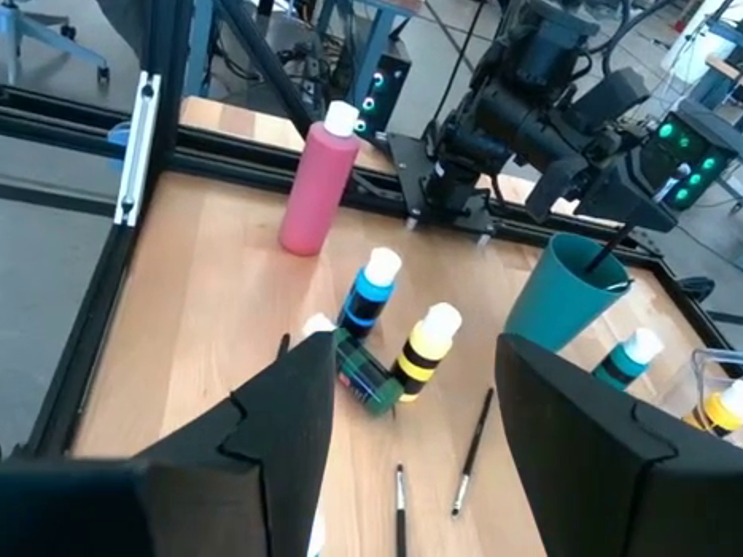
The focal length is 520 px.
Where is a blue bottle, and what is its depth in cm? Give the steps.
Pixel: (369, 293)
Endpoints: (353, 284), (387, 301)
Size in the image = sqrt((387 - 353)^2 + (301 - 284)^2) = 38 px
Real size: about 3.3 cm
Depth = focal length * real size / size in the image = 520 * 3.3 / 38 = 45.2 cm
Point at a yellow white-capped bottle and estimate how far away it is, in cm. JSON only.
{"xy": [430, 341], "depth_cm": 40.8}
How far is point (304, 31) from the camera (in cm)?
276.8
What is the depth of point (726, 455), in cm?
6.0
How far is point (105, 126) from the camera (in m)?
0.592
